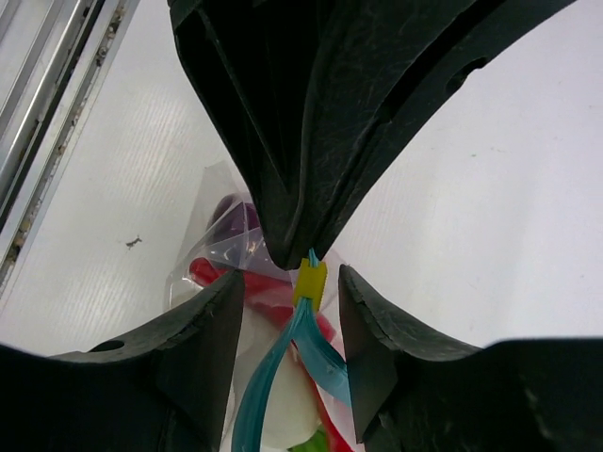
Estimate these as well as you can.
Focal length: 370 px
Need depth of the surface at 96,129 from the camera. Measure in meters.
roughly 0.30 m
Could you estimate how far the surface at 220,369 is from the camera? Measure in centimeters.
roughly 11 cm
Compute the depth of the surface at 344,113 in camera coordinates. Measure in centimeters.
roughly 7 cm
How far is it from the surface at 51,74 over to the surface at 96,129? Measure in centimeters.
roughly 6 cm
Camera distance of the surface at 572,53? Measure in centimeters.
roughly 39 cm
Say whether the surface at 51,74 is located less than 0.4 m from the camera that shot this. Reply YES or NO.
YES
